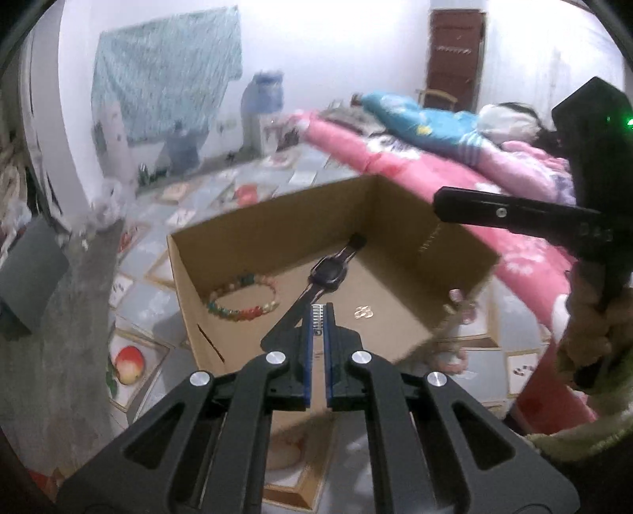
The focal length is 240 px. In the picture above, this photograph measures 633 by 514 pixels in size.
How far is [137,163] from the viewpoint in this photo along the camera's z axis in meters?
1.55

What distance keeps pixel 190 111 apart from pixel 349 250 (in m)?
2.02

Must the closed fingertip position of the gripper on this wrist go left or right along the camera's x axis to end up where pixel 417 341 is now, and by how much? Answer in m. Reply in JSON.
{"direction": "right", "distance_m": 0.117}

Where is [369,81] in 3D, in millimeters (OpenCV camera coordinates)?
(543, -1826, 2092)

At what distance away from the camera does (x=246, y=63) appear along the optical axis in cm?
152.2

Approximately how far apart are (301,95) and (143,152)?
1515 millimetres

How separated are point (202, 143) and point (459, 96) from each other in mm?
2827

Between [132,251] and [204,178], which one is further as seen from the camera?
[204,178]

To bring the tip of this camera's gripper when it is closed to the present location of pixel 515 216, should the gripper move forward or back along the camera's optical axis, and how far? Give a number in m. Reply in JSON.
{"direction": "back", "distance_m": 0.044}

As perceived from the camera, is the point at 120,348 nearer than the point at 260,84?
Yes

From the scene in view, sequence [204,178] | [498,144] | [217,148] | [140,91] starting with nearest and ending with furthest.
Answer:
1. [204,178]
2. [498,144]
3. [140,91]
4. [217,148]

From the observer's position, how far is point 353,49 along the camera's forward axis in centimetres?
179.0

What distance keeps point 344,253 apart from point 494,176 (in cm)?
56.6

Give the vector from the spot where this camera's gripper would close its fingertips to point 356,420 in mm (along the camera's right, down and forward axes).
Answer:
(37, 131, 64)

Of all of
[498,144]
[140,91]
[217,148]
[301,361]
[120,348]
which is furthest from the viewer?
[217,148]

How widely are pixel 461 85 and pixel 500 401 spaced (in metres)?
3.13

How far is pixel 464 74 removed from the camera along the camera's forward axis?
185.5 centimetres

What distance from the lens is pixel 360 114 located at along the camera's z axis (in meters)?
0.78

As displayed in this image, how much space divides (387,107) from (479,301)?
0.76 m

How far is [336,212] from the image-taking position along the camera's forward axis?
1.110 feet

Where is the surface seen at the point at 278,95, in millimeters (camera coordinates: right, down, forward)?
(-331, -1300, 1698)

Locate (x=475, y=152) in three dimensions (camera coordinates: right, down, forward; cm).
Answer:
(47.9, -30.4, 58.3)

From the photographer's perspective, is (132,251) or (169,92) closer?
(132,251)

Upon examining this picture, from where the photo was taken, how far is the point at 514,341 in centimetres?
23.7

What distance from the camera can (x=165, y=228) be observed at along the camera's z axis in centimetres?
40.8

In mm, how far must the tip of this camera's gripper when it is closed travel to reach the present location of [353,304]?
176

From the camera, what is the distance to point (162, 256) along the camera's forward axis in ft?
1.15
